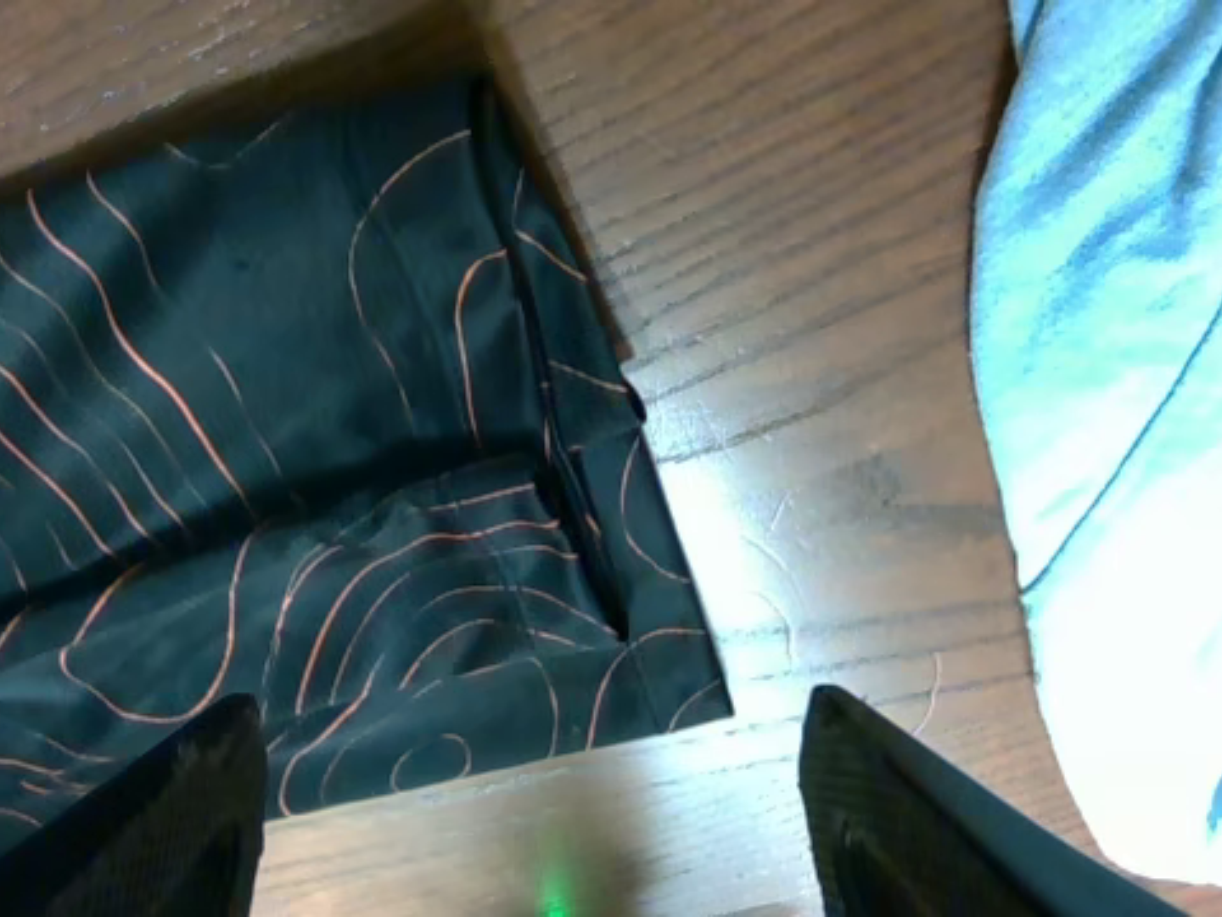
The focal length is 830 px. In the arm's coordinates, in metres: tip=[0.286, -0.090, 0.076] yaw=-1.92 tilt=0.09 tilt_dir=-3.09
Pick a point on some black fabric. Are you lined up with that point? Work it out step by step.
Black fabric: at (182, 444)
Where the gripper would land: (514, 429)
Gap right in the picture ≈ -0.071 m
Gap up in the picture ≈ -0.007 m
Picture right, in the arm's axes = (cos(yaw), sin(yaw)) = (cos(-1.92), sin(-1.92)) = (-0.342, -0.940)
Picture up, in the arm's axes = (-sin(yaw), cos(yaw)) = (0.940, -0.342)
Move = gap right × picture right + gap up × picture up = -0.071 × (-0.342, -0.940) + (-0.007) × (0.940, -0.342) = (0.018, 0.069) m
New position = tip + move = (0.286, -0.090) + (0.018, 0.069) = (0.304, -0.021) m
Distance to move = √(0.018² + 0.069²) = 0.071 m
Lined up (within 0.02 m)? 0.071 ≥ 0.02, so no
